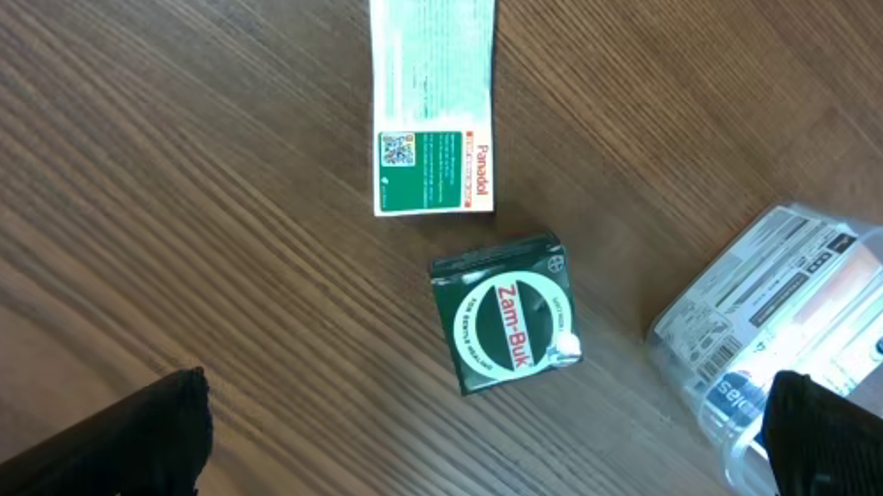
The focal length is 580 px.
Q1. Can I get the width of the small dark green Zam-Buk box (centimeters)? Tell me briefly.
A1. About 6.1 centimetres.

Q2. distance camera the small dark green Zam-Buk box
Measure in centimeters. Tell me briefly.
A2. Approximately 25.8 centimetres.

